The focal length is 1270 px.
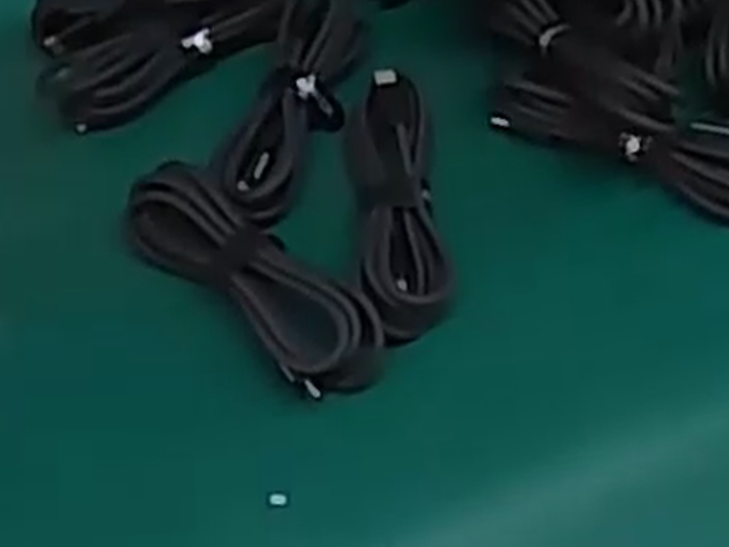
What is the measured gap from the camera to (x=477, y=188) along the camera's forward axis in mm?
480

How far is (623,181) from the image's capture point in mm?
480

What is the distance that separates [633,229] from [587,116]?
0.151 ft

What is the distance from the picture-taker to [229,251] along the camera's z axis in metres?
0.449

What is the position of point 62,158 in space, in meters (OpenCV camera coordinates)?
(-0.119, -0.045, 0.500)

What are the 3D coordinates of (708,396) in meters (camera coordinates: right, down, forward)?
(0.119, 0.043, 0.440)

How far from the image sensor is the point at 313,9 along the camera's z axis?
515 mm

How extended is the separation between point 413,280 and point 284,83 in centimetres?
9.9

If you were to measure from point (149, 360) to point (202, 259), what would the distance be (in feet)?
0.130

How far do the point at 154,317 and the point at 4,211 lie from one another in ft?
0.256

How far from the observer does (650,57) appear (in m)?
0.482

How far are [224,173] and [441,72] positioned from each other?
0.330 feet

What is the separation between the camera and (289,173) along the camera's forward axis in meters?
0.486

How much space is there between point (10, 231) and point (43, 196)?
0.070 ft

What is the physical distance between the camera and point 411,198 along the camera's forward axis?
46.3cm

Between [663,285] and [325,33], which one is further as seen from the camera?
[325,33]

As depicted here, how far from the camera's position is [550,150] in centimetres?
49.0

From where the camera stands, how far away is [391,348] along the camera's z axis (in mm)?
447

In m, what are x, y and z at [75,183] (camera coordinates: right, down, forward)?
(-0.112, -0.035, 0.491)

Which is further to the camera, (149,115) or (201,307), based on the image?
(149,115)
